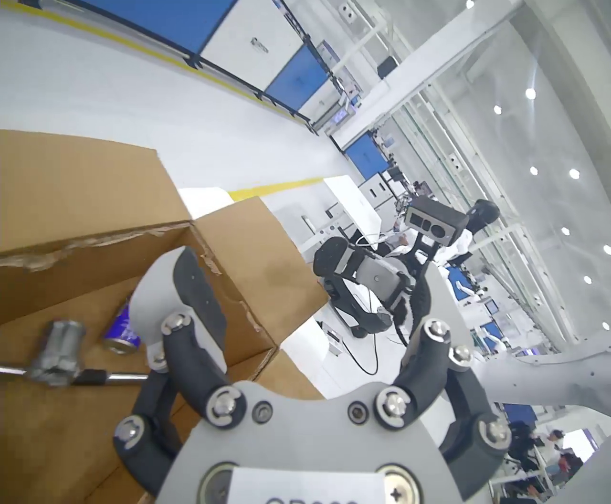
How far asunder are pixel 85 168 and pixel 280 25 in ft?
11.402

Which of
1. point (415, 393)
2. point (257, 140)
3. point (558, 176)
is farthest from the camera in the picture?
point (558, 176)

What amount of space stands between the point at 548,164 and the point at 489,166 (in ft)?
4.069

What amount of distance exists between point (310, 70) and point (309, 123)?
1.469 m

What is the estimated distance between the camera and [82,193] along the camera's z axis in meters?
0.225

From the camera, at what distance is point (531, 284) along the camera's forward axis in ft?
17.572

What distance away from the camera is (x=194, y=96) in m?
2.116

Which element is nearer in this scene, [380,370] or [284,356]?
[284,356]

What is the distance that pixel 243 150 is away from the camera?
2341 mm

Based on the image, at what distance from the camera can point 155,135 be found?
1.474 meters

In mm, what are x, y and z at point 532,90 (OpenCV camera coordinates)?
(4441, -3257, 4089)

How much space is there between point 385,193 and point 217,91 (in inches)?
90.60

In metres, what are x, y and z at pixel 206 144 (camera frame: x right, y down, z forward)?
(-0.882, -0.909, 1.881)

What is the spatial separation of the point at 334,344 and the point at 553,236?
690.4cm

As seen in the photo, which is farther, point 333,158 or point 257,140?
point 333,158

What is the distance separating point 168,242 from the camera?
333mm

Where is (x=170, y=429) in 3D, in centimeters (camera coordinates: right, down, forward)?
(-4.4, 5.6, 6.8)

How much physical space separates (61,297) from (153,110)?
188.6cm

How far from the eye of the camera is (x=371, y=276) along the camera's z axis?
11.63 inches

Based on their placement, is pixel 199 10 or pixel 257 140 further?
pixel 257 140

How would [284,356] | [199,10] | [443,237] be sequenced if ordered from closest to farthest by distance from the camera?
[443,237] → [284,356] → [199,10]

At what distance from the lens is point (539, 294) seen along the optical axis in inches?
208.77

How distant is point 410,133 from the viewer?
6.110m
